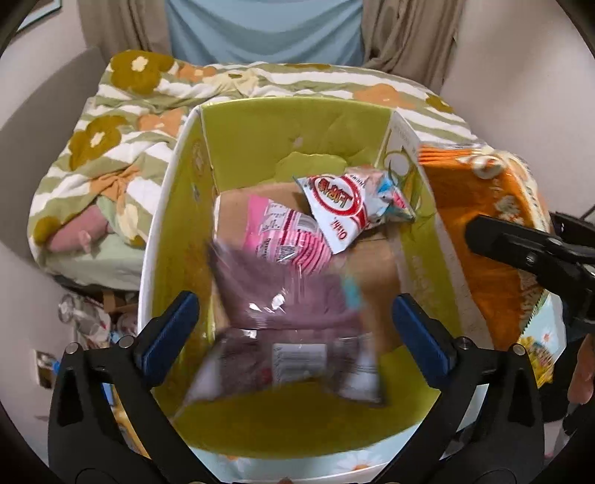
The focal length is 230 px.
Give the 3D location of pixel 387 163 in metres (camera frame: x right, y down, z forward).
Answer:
(0.121, -0.087, 0.280)

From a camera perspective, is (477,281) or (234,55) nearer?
(477,281)

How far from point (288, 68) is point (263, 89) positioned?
0.207m

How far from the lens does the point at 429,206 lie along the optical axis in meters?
0.210

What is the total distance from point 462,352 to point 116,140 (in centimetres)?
86.8

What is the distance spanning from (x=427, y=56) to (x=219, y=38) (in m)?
1.250

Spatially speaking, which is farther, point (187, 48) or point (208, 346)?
point (187, 48)

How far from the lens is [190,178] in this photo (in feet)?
0.655

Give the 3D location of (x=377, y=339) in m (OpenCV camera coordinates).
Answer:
(0.087, 0.119, 0.216)

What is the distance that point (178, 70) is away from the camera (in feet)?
2.316

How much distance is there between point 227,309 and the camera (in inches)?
8.61

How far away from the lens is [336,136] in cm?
27.8

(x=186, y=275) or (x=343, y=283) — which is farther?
(x=343, y=283)

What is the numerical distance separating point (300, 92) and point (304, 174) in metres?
0.664

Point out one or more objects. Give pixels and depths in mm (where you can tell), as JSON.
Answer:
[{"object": "green box", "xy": [178, 208], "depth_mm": 171}, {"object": "pink striped pack", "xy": [286, 238], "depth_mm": 202}, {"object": "mauve packet", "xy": [286, 317]}, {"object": "red ring", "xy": [342, 201]}]

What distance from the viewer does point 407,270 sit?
24.4 centimetres

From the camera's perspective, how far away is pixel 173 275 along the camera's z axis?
150 millimetres

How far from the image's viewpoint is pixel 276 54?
110.5 cm
